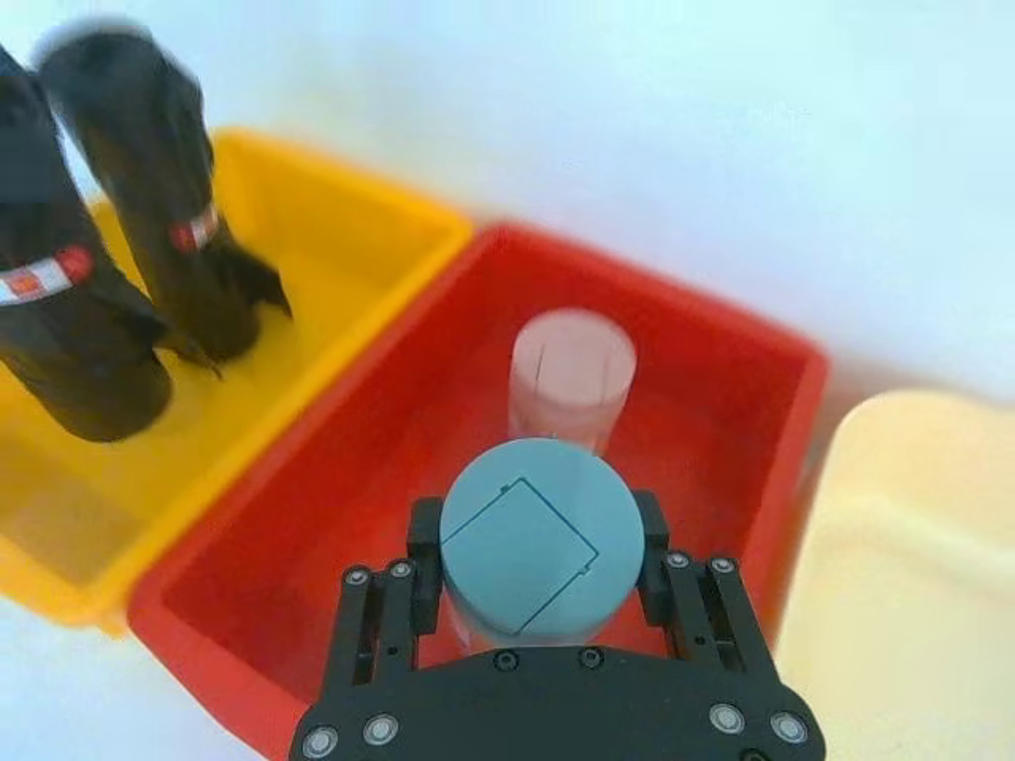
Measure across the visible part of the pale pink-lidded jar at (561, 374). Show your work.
Real size ≈ 4.8 cm
Edges: (511, 366), (630, 387)
Size in pixels = √((630 - 511)² + (387 - 366)²) = 121 px
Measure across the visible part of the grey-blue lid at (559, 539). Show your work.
Real size ≈ 4.6 cm
Edges: (440, 542), (644, 537)
Size in pixels = √((644 - 440)² + (542 - 537)²) = 204 px
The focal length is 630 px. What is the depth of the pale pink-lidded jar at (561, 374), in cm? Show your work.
Depth = focal length × real size / size in pixels = 630 × 4.8 / 121 = 25.0 cm
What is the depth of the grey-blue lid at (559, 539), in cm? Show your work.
Depth = focal length × real size / size in pixels = 630 × 4.6 / 204 = 14.2 cm
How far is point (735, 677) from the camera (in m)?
0.097
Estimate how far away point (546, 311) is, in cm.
34.3
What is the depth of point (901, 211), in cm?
24.1
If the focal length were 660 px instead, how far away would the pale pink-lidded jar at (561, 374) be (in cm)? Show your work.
Depth = focal length × real size / size in pixels = 660 × 4.8 / 121 = 26.2 cm
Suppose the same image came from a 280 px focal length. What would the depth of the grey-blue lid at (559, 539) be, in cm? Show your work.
Depth = focal length × real size / size in pixels = 280 × 4.6 / 204 = 6.3 cm
